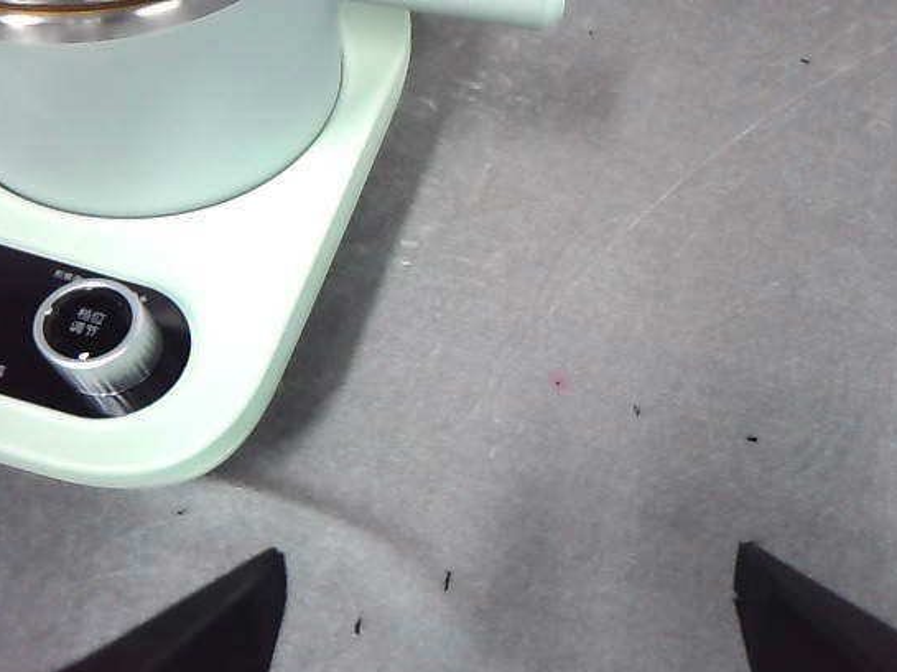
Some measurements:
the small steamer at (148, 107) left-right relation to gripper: Left
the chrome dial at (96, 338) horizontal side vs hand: Left
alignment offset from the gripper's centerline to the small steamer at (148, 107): Left by 4.4 inches, then up by 2.8 inches
